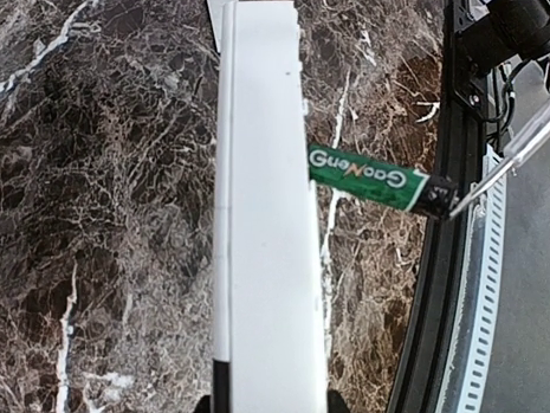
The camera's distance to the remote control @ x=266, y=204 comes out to 8.9 centimeters.
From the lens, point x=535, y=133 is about 8.5 centimeters away.
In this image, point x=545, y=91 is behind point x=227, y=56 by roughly 50.8 centimeters.
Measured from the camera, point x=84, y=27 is 24.0 centimeters away.
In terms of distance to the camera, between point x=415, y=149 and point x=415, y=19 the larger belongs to point x=415, y=19.
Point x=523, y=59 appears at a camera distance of 39.9 centimeters.
